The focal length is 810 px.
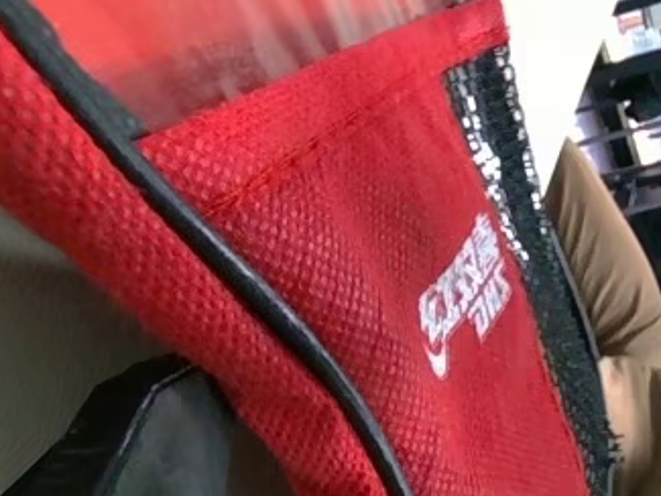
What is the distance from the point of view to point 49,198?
0.242 ft

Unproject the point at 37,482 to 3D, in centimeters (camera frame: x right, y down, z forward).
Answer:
(-2.4, 2.0, 6.9)

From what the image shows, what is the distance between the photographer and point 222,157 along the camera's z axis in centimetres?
8.5

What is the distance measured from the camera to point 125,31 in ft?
0.316

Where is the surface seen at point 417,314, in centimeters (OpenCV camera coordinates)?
(1.3, 1.0, 11.9)

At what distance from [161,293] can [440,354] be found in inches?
2.22

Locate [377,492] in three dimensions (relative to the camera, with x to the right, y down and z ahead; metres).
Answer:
(0.006, 0.029, 0.093)

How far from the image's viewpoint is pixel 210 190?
0.082 meters

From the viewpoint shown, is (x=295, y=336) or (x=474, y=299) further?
(x=474, y=299)

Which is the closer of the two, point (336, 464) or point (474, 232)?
point (336, 464)

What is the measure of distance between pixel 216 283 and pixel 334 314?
2.0 cm

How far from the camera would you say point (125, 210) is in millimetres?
75

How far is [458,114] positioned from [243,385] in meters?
0.096

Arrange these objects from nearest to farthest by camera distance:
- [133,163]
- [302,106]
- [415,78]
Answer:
[133,163] < [302,106] < [415,78]

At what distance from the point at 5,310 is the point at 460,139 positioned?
0.315ft

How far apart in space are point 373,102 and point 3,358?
2.44 inches

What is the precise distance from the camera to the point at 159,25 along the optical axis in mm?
101

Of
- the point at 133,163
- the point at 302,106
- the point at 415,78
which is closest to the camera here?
the point at 133,163

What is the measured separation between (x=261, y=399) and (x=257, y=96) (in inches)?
1.39

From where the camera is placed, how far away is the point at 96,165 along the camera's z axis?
0.238 ft

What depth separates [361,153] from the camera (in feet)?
0.371

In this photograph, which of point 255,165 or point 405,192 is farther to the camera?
point 405,192

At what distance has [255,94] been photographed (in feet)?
0.312
